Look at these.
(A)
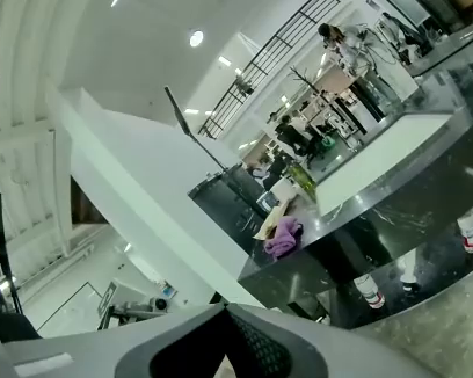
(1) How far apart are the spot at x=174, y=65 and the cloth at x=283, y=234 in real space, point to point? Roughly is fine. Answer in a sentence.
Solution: As the crow flies, the spot at x=174, y=65 to the cloth at x=283, y=234 is 21 ft.
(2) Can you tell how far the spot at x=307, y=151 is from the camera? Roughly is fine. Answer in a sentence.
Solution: The spot at x=307, y=151 has a depth from the camera of 12 ft.
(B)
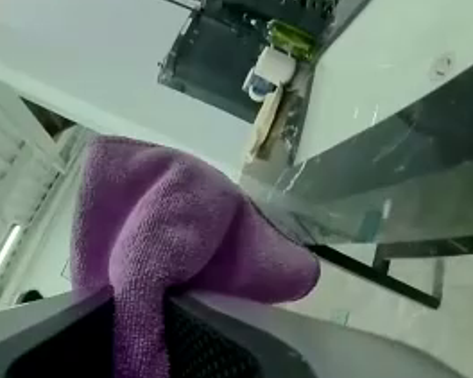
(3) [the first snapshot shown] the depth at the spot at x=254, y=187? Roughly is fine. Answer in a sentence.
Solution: The camera sees the spot at x=254, y=187 at a depth of 8 ft.
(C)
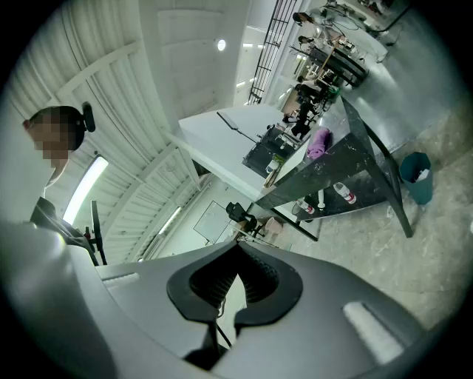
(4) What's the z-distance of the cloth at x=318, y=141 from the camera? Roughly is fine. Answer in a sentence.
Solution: Seen from the camera, the cloth at x=318, y=141 lies at a depth of 1 ft.
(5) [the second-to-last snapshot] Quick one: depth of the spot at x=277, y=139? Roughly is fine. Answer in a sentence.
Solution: From the lens, the spot at x=277, y=139 is about 2 ft away.
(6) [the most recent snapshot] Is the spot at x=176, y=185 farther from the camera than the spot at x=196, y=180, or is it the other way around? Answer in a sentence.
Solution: For the spot at x=176, y=185 versus the spot at x=196, y=180, the deeper object is the spot at x=196, y=180.
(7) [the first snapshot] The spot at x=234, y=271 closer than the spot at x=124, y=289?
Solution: nope
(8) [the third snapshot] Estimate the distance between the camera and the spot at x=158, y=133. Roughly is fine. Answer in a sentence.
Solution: The camera sees the spot at x=158, y=133 at a depth of 6 ft.
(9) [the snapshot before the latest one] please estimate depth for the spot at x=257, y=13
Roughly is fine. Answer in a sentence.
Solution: The spot at x=257, y=13 has a depth from the camera of 6 ft.
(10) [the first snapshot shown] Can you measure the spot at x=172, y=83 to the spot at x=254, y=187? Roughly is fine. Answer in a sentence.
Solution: Taking depth into account, the spot at x=172, y=83 and the spot at x=254, y=187 are 17 ft apart.
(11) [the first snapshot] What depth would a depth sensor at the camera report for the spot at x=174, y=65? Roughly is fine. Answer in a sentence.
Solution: From the lens, the spot at x=174, y=65 is about 16 ft away.
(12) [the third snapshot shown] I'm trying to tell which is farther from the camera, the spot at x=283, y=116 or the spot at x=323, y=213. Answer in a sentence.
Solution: For the spot at x=283, y=116 versus the spot at x=323, y=213, the deeper object is the spot at x=283, y=116.
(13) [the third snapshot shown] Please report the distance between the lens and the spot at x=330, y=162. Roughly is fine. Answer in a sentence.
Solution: The range from the camera to the spot at x=330, y=162 is 1 ft.
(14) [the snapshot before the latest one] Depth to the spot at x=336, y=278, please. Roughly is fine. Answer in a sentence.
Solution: The camera is separated from the spot at x=336, y=278 by 5 ft.
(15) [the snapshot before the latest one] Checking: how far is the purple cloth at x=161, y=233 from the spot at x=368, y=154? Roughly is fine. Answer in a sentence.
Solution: Measured in 3D, the distance from the purple cloth at x=161, y=233 to the spot at x=368, y=154 is 1 ft.
